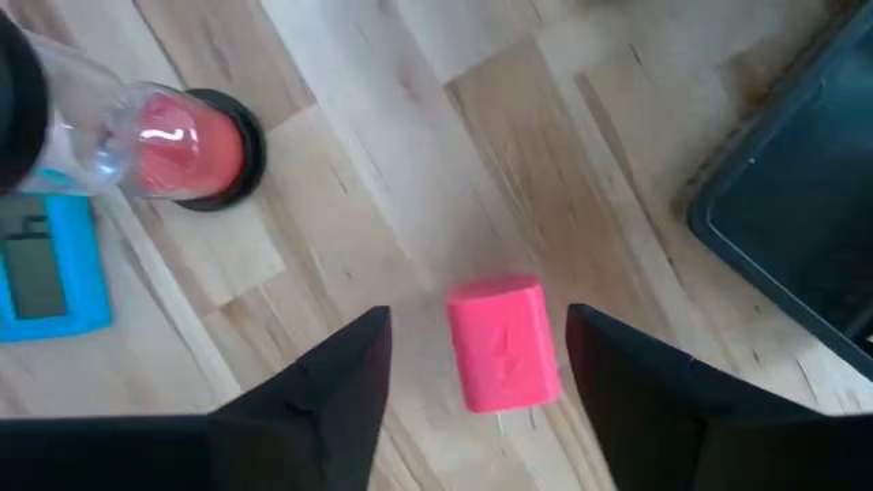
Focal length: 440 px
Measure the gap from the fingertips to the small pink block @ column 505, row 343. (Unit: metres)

0.036 metres

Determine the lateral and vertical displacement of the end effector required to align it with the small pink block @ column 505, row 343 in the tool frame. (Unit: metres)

0.008 metres right, 0.024 metres down

